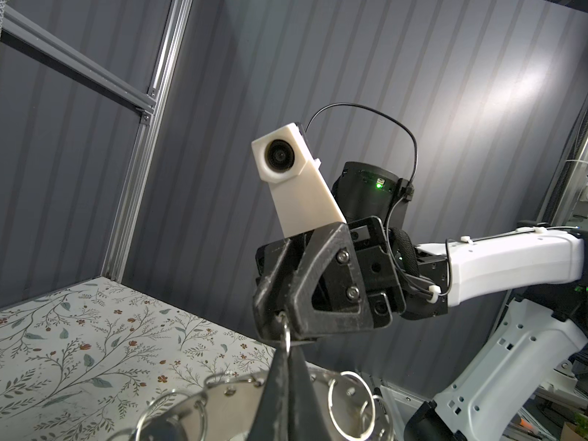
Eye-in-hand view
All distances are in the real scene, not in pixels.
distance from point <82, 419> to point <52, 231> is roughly 378 mm
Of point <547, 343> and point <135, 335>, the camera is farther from point <135, 335>.
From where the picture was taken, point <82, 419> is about 323 mm away.
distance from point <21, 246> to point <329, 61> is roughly 769 mm
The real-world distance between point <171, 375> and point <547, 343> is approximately 559 mm.
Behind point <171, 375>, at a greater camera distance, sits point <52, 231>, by 73 mm.
